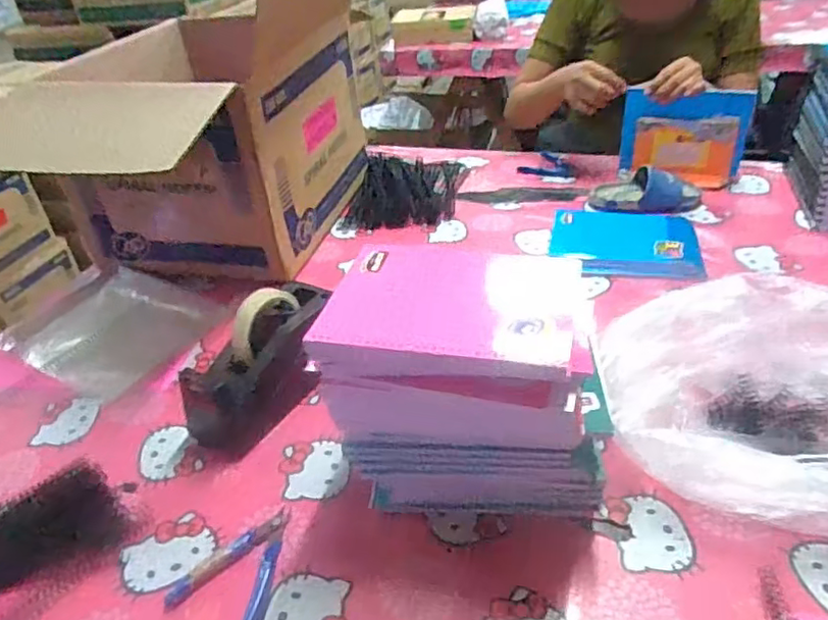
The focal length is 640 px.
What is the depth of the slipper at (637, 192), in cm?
104.1
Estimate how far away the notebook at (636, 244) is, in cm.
93.3
